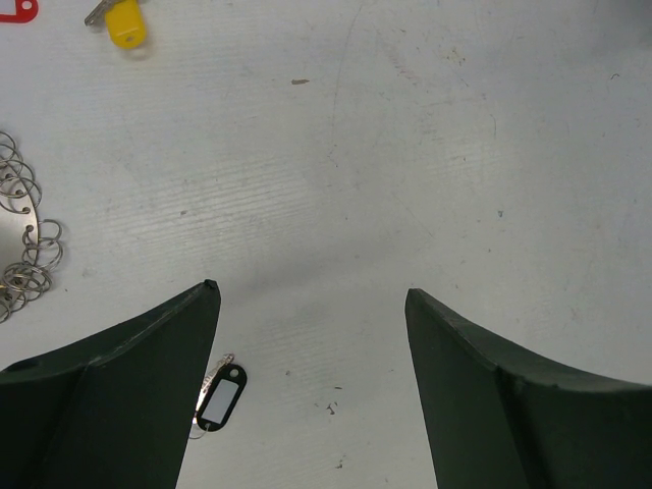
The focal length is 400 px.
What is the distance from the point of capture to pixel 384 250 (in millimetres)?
299

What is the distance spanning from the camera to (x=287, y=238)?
28.5 cm

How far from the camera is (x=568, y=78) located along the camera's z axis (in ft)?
1.081

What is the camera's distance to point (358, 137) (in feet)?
0.966

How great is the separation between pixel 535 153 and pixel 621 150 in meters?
0.086

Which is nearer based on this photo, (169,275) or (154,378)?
(154,378)

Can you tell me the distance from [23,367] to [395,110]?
282mm

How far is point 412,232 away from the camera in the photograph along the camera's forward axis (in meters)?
0.304

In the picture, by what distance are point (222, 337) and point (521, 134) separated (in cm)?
28.0

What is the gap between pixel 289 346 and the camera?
0.286 m

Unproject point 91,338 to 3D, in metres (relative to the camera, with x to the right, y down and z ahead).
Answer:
(-0.054, 0.021, 0.092)

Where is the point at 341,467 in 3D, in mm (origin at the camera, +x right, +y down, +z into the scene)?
(13, 162, 295)

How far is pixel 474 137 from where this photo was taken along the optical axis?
31.3 cm

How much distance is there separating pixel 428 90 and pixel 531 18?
0.367 ft

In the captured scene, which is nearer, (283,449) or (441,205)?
(283,449)

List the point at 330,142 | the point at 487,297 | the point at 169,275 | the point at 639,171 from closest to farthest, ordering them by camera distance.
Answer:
the point at 169,275 < the point at 330,142 < the point at 487,297 < the point at 639,171

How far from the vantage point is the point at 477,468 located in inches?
3.14

